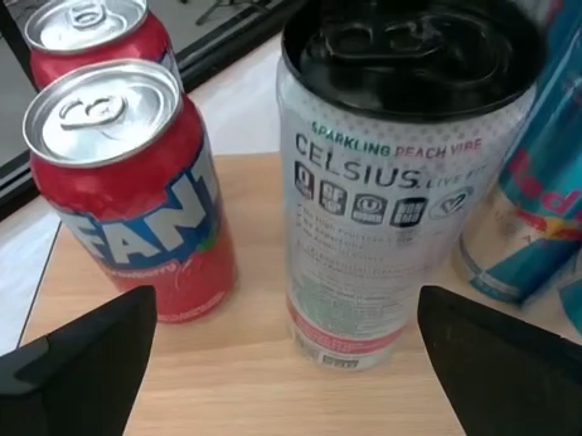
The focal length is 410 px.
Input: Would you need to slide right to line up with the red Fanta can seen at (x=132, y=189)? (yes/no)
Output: No
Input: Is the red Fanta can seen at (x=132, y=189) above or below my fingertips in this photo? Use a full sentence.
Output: The red Fanta can seen at (x=132, y=189) appears above the fingertips in the photo.
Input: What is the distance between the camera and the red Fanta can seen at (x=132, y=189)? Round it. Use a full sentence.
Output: The camera is separated from the red Fanta can seen at (x=132, y=189) by 13 cm.
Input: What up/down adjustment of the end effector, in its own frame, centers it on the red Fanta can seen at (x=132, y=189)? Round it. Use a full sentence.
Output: Measured in the wrist cam image, the red Fanta can seen at (x=132, y=189)'s vertical distance from the end effector's aim line is 2 cm up.
